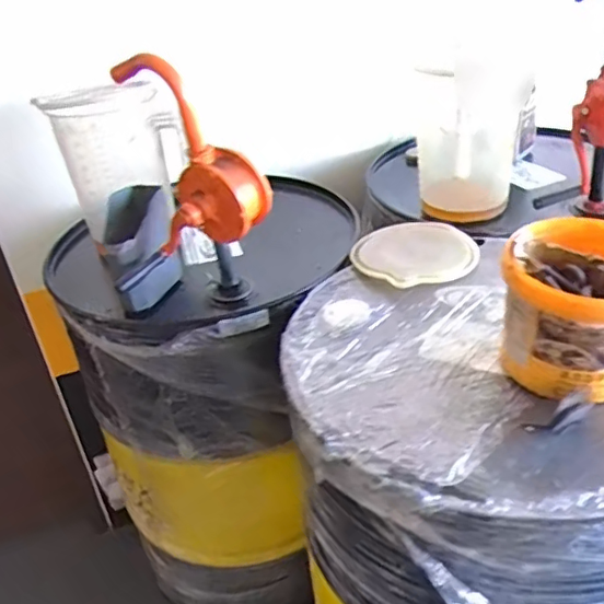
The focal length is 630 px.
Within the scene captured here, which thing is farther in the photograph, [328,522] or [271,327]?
[271,327]

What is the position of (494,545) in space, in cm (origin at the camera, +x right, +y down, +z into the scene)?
(18.7, 23.8, 61.1)

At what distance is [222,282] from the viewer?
93.6 centimetres

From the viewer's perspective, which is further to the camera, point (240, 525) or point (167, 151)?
point (240, 525)

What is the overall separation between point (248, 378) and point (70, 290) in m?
0.360

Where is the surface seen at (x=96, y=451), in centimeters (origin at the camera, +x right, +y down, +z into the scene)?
(-53.6, 39.1, 163.7)

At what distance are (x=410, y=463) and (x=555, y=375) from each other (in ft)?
0.654

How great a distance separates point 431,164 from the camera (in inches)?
43.82

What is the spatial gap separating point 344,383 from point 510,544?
0.844 feet

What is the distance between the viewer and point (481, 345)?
81.1 cm

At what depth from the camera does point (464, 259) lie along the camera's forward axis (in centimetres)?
96.2

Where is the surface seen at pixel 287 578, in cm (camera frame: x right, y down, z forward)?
(-2.9, 55.1, 124.9)

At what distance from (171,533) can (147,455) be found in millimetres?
219

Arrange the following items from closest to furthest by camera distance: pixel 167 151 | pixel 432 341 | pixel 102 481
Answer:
pixel 432 341
pixel 167 151
pixel 102 481

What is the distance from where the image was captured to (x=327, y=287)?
933 millimetres

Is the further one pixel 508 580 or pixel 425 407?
pixel 425 407

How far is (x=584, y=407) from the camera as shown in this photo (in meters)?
0.676

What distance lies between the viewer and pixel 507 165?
1083 millimetres

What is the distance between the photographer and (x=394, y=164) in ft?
4.442

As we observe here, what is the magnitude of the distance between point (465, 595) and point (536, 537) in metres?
0.114

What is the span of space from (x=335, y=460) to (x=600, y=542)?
26.7cm

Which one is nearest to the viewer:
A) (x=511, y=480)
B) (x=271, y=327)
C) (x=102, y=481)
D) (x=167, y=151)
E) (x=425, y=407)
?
(x=511, y=480)

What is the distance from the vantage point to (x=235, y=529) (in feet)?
3.801
